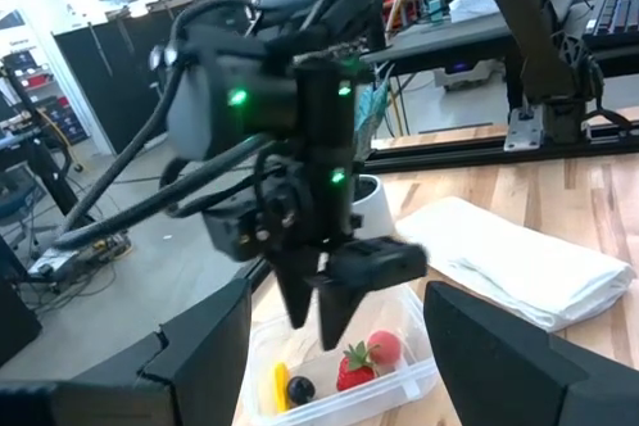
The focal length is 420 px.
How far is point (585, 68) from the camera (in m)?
0.54
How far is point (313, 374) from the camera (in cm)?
41.0
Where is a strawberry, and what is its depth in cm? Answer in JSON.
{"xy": [356, 372], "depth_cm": 36.5}
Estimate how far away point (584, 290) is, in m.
0.35
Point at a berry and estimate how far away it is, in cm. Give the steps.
Location: (384, 343)
Edge pixels: (385, 331), (385, 366)
Size in pixels = 366 − 331 = 35 px
True size ≈ 3.1 cm
Depth = focal length × true size ÷ size in pixels = 420 × 3.1 ÷ 35 = 37.2 cm
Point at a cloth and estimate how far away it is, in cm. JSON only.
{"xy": [549, 279], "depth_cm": 38.2}
